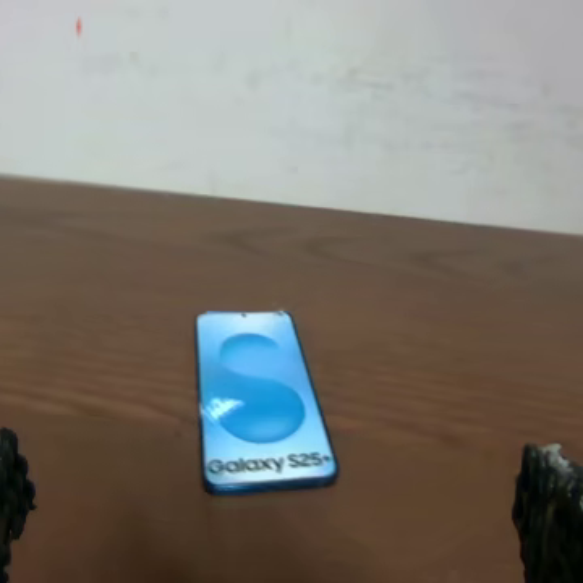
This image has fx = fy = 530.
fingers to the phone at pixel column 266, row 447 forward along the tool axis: 158 millimetres
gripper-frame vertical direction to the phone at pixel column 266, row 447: down
